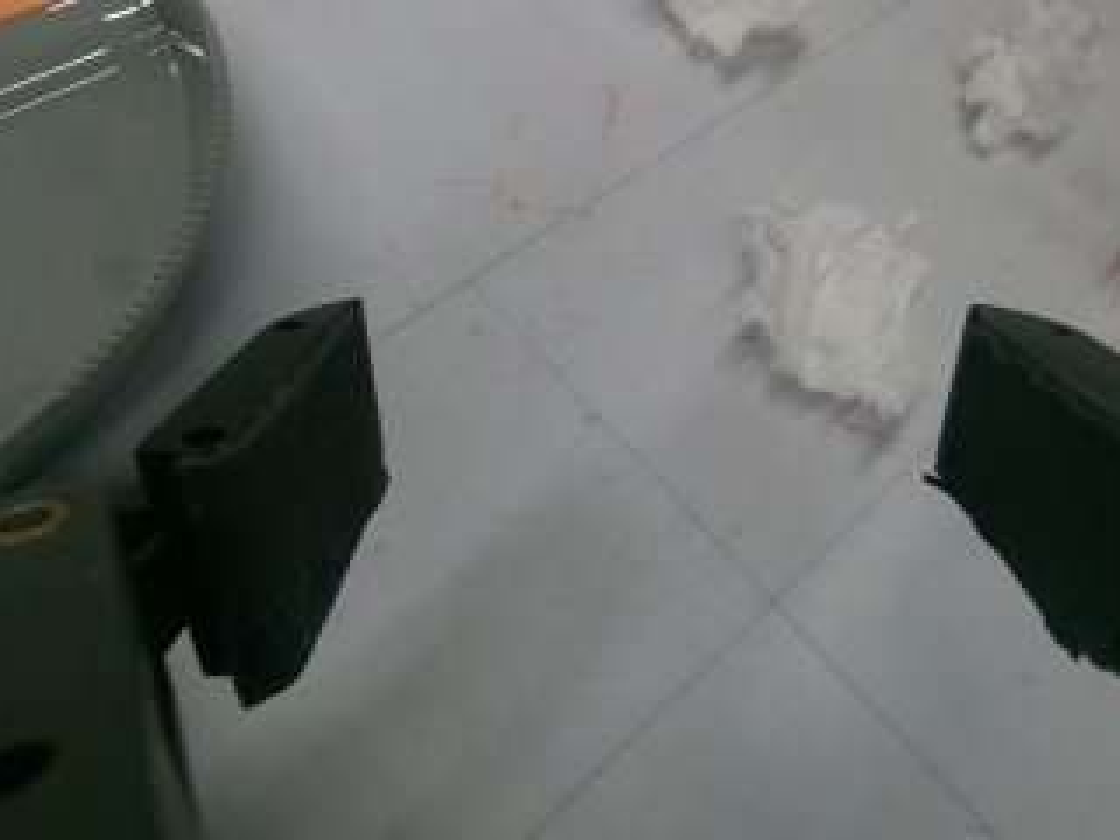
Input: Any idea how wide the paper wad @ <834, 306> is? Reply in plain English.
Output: The real width of the paper wad @ <834, 306> is roughly 3.7cm.
